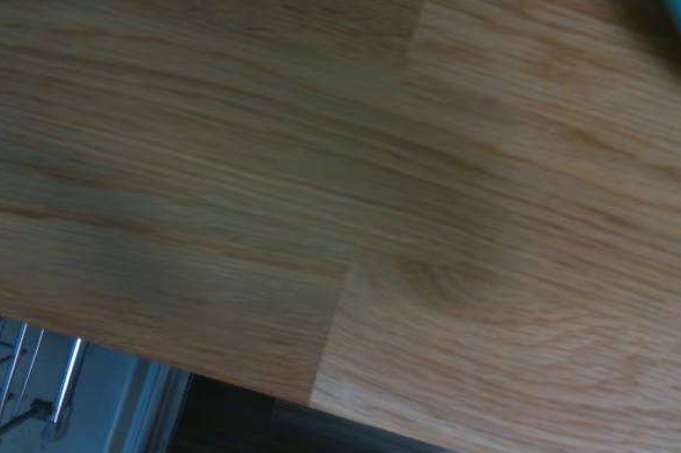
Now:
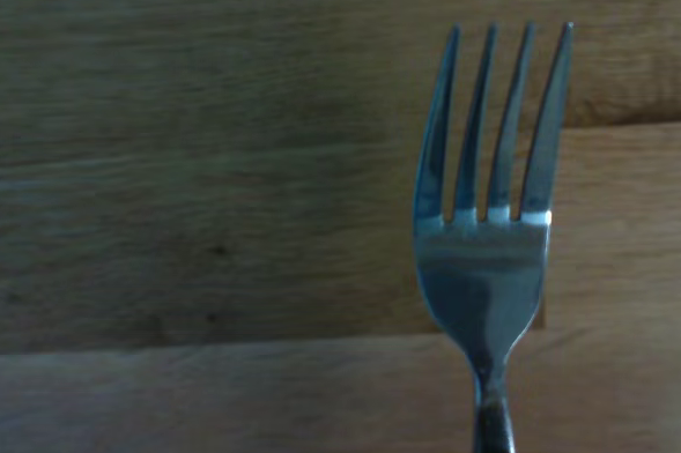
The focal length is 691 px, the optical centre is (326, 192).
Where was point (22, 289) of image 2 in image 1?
out of view
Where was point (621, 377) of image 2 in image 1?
out of view
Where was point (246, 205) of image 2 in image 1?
out of view
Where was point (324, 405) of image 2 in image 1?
out of view
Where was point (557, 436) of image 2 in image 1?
out of view
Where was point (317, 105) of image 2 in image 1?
out of view
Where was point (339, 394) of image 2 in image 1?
out of view
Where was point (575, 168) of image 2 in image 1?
out of view
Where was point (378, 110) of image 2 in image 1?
out of view
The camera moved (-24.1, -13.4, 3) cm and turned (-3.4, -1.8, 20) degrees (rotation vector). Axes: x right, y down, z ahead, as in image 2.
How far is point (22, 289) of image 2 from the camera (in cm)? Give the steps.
Match in image 1: out of view, so can't triangulate
Estimated depth ≈ 18.3 cm
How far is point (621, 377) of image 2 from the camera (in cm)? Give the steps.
Match in image 1: out of view, so can't triangulate
Estimated depth ≈ 17.9 cm
